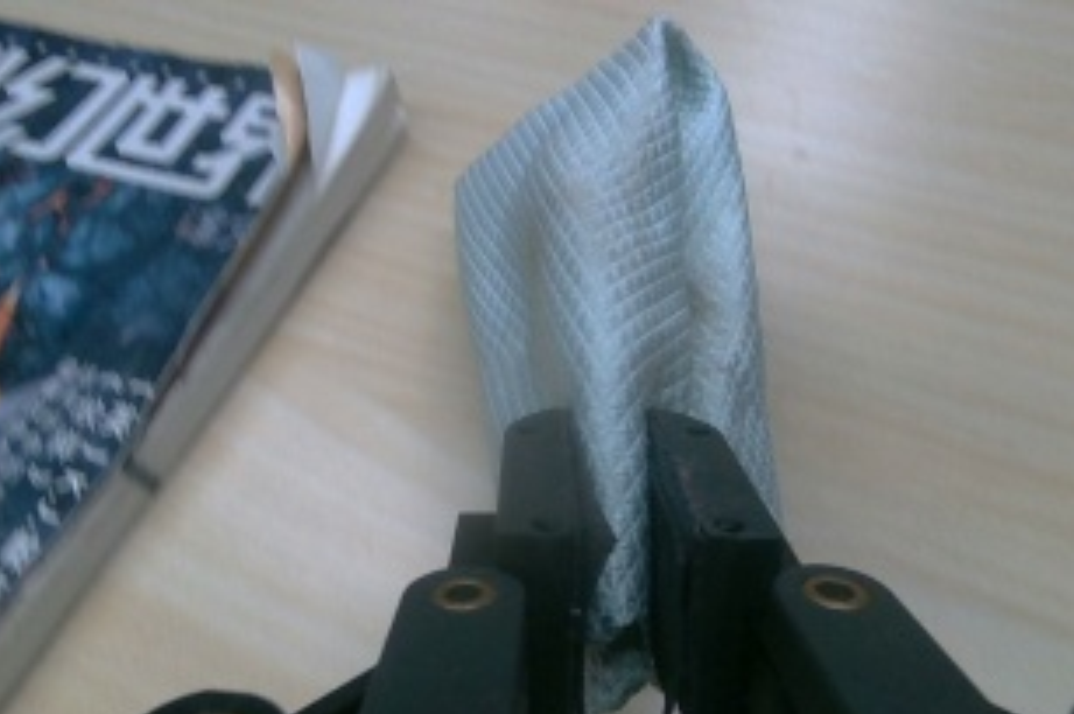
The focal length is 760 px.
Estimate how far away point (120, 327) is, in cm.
18.3
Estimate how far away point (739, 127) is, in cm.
22.3
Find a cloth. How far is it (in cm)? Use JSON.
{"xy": [620, 264], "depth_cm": 10.6}
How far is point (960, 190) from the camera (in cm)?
20.5
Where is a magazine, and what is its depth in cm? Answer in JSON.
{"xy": [8, 281], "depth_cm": 19.6}
